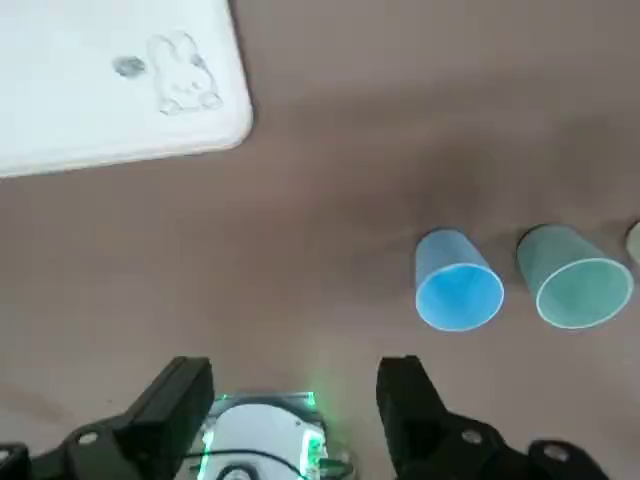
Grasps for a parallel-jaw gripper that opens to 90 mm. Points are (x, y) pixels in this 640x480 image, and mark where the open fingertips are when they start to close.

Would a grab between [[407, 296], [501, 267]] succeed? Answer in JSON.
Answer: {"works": true}

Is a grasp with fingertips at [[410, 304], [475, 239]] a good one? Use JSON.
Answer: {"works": true}

